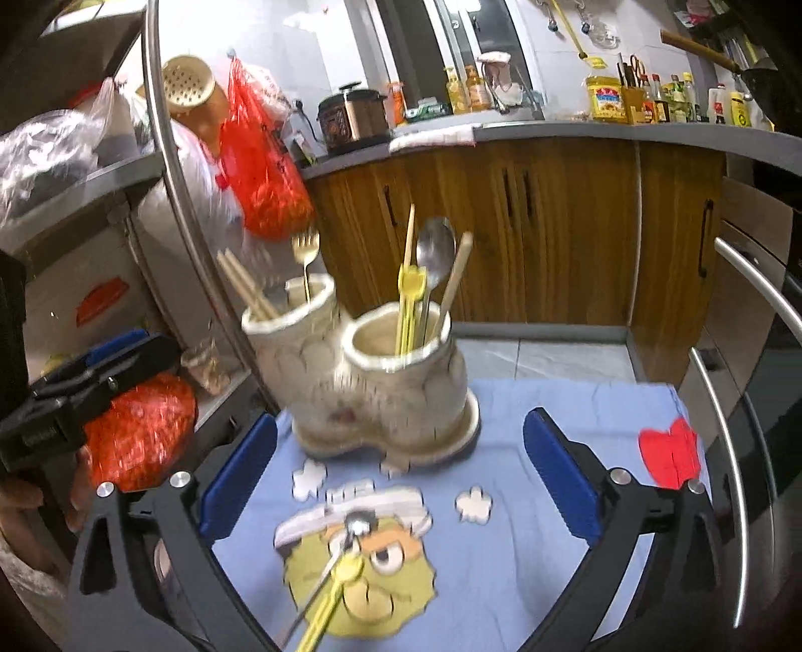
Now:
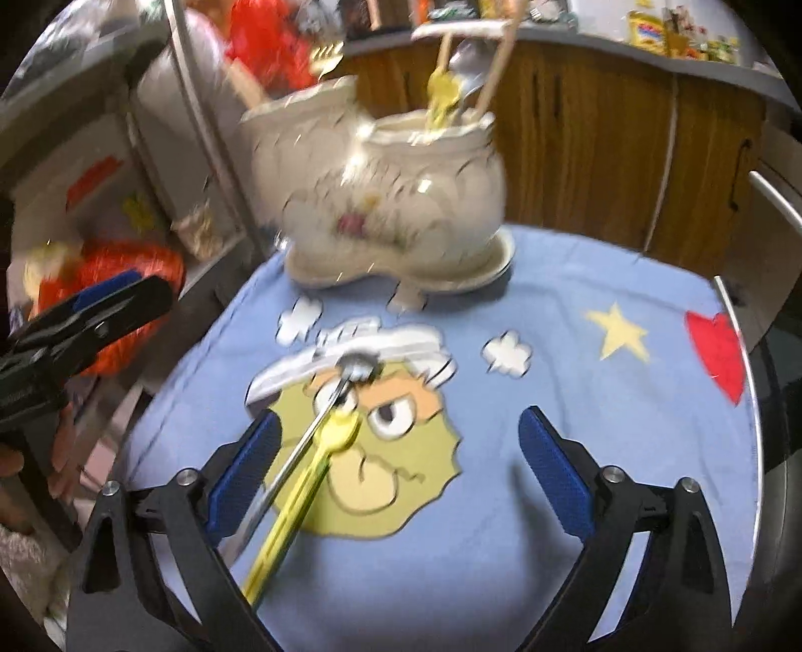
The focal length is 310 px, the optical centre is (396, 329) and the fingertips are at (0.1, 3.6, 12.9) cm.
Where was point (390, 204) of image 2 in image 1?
[373, 408]
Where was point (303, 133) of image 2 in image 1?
[297, 349]
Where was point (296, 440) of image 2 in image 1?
[317, 574]
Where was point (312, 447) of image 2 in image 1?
[329, 580]
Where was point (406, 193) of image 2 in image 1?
[384, 401]
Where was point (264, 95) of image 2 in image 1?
[258, 289]
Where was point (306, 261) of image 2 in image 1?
[310, 434]
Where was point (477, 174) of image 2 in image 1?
[440, 380]
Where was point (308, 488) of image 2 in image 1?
[330, 607]
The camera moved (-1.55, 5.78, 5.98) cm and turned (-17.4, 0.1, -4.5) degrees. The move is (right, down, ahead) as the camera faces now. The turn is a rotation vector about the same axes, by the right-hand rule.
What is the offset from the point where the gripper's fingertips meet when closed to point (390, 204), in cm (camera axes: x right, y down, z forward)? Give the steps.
In image 1: (373, 408)
Lens distortion: too large to triangulate
Depth by eye ~ 16.5 cm
Right of the camera ~ -0.4 cm
Down from the camera ~ -7.0 cm
From the fingertips = (right, down, depth) - fingertips = (-0.4, -7.0, 16.5) - (0.1, 3.6, 12.9) = (-0.5, -10.6, 3.6) cm
Between the fingers? no
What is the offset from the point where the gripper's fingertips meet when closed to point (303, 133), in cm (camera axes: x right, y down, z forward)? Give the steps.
In image 1: (297, 349)
Lens distortion: too large to triangulate
Depth by eye ~ 14.7 cm
Right of the camera ~ -5.4 cm
Down from the camera ~ -11.3 cm
From the fingertips = (right, down, depth) - fingertips = (-5.4, -11.3, 14.7) - (0.1, 3.6, 12.9) = (-5.5, -14.9, 1.8) cm
Between the fingers? no
